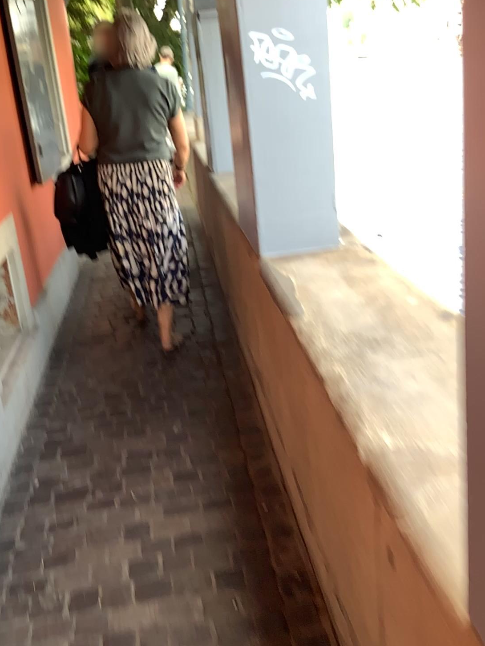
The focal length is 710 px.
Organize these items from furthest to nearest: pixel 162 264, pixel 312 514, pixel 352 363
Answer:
pixel 162 264 > pixel 312 514 > pixel 352 363

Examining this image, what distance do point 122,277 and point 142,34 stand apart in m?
1.20

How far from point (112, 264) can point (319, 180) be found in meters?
1.62

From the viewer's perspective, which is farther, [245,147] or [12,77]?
[12,77]

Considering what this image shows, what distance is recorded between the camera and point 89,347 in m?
3.89

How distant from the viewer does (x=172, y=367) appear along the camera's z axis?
139 inches

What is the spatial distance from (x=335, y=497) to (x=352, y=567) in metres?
0.15

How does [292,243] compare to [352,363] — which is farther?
[292,243]

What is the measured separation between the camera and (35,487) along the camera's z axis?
101 inches

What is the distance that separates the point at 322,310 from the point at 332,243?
66 cm

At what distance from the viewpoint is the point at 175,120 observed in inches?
139

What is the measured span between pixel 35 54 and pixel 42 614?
10.4 feet

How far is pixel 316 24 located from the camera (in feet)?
7.20

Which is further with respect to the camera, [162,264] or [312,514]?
[162,264]

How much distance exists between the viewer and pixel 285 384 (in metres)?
2.19

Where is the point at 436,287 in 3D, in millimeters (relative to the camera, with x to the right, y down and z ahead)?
(546, -101, 2032)

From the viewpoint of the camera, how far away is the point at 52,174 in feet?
13.2

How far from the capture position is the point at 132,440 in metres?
2.84

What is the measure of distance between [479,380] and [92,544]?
1.79m

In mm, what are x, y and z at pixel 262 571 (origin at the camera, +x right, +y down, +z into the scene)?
(57, 713, 2071)

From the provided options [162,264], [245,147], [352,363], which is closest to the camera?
[352,363]

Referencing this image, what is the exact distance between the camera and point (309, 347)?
5.68 ft

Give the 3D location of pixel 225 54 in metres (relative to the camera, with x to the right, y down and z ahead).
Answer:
(-0.05, -0.89, 2.32)
